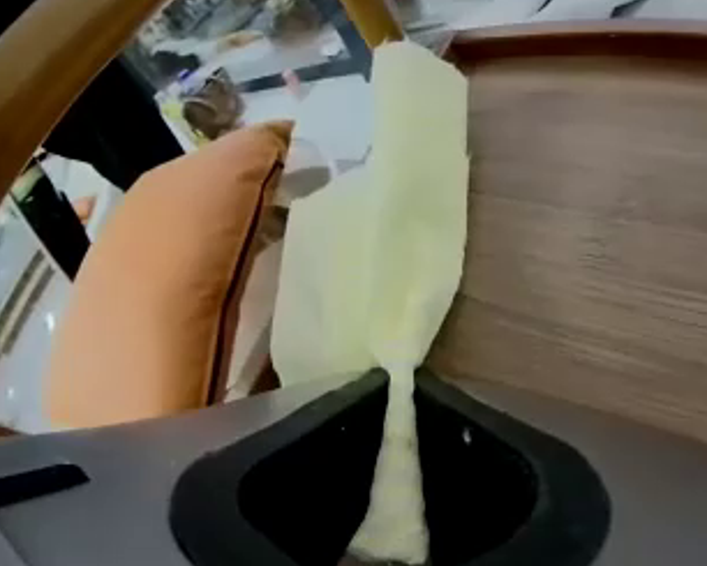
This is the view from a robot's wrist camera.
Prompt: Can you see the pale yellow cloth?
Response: Yes.

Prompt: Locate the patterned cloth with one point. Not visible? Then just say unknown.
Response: unknown

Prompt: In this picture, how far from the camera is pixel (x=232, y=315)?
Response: Roughly 40.9 cm.

